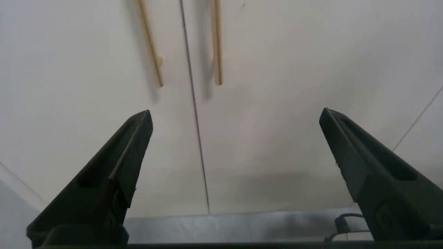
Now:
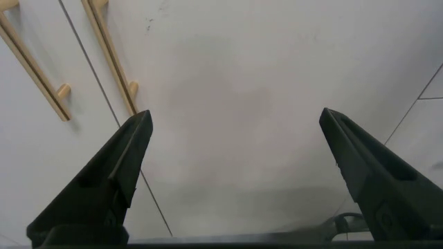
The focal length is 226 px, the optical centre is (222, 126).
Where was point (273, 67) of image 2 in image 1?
[340, 43]
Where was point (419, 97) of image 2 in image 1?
out of view
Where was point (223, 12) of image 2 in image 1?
out of view
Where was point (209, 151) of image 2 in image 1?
[269, 121]
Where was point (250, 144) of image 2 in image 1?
[305, 115]
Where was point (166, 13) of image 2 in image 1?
out of view
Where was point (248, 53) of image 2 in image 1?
[323, 30]
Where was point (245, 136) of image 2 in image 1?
[302, 107]
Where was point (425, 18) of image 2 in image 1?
out of view
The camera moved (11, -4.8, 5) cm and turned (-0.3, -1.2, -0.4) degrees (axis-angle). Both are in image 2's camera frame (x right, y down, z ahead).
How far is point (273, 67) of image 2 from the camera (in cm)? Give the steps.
Same point in image 1: (340, 43)
Lens distortion: small
Corrected for the turn = (340, 43) rotated by (0.3, 1.2, 0.4) degrees = (347, 42)
Shift in x = 347 - 273 = 74 px
Pixels from centre = 347 - 222 = 125 px
Depth = (focal length * move right - pixels from centre * move ahead) / shift = (226 * 11 - 125 * 5) / 74 = (2486 - 625) / 74 = 1861 / 74 = 25.1 cm
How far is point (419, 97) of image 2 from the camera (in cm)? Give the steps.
Same point in image 1: out of view, so can't triangulate
Estimated depth ≈ 29.6 cm
